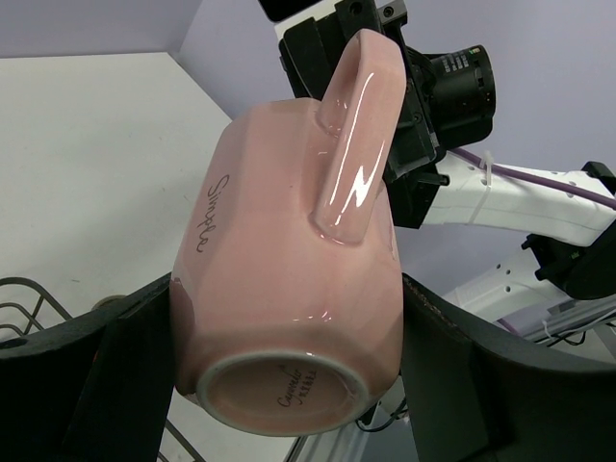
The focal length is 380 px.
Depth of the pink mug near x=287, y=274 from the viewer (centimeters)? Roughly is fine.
9 cm
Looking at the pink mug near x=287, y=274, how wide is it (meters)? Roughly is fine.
0.07 m
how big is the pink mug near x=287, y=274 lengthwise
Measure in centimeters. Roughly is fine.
12 cm
